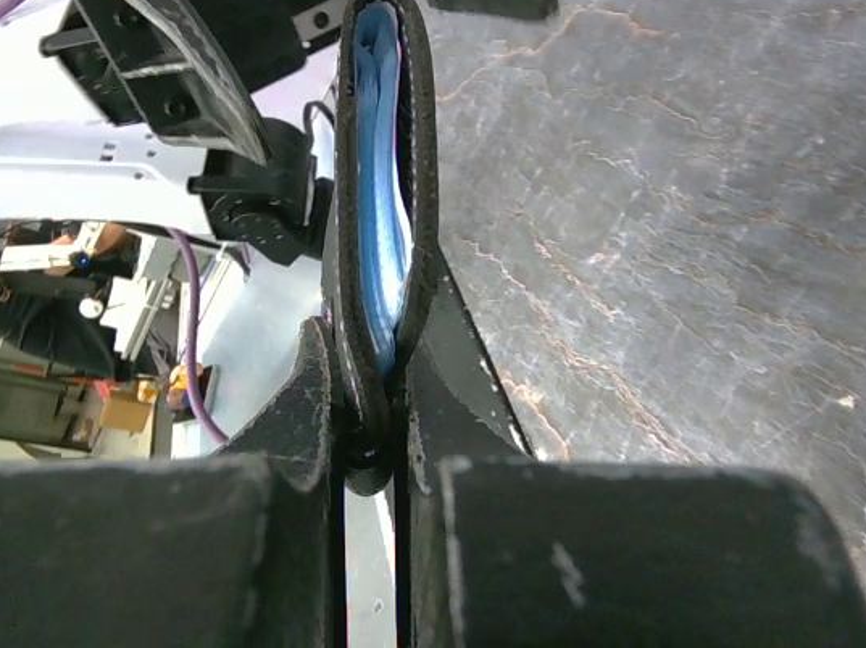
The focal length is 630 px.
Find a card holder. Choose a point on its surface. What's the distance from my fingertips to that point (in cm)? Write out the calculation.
Where the fingertips would meet: pixel (372, 338), depth ~ 14.9 cm
Card holder: pixel (371, 389), depth ~ 10.0 cm
Forward = object depth - fingertip depth = 10.0 - 14.9 = -4.9 cm
Right of the fingertips ~ 0.1 cm
Down from the fingertips ~ 0.2 cm
Distance = sqrt(forward**2 + right**2 + down**2) = sqrt((-4.9)**2 + 0.1**2 + 0.2**2) = 4.9 cm
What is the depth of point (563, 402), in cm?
30.3
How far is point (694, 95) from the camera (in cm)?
28.7
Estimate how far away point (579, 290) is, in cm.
31.4
